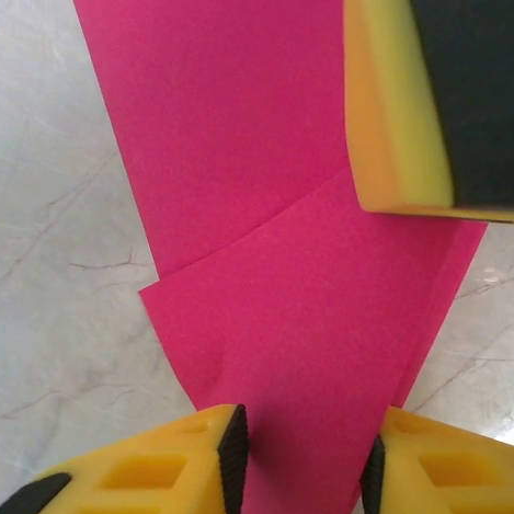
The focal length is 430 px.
finger-to-pink paper at (297, 323) gap - 2.4 centimetres
